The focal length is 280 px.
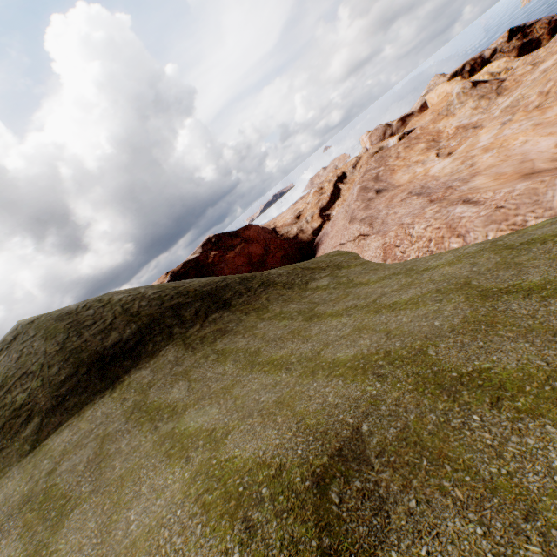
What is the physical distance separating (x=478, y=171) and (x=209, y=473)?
18.1 metres

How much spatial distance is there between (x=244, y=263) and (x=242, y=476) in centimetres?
2784

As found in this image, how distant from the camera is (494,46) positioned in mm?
59750

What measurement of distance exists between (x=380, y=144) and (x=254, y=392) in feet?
149

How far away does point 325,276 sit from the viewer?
16531 mm

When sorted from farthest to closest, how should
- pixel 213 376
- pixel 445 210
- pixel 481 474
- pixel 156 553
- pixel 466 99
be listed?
pixel 466 99
pixel 445 210
pixel 213 376
pixel 156 553
pixel 481 474

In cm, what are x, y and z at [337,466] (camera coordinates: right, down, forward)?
(78, 250, 370)

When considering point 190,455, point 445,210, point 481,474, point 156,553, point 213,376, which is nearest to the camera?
point 481,474

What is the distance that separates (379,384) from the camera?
16.6 ft

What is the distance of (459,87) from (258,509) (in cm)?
4302

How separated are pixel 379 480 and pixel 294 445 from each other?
4.39ft

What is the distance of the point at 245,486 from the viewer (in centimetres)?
394

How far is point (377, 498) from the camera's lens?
128 inches

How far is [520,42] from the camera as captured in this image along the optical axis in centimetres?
5747

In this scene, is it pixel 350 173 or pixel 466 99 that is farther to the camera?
pixel 350 173

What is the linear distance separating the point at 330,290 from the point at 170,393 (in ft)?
27.3

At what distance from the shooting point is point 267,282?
17.3 metres

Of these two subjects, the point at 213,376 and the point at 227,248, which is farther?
the point at 227,248

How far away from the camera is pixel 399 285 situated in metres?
10.2

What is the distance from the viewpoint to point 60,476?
26.2ft

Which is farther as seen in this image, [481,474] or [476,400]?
[476,400]

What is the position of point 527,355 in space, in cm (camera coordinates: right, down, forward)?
(388, 120, 433)

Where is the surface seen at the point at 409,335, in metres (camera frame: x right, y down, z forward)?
(2.93, 1.28, 6.24)
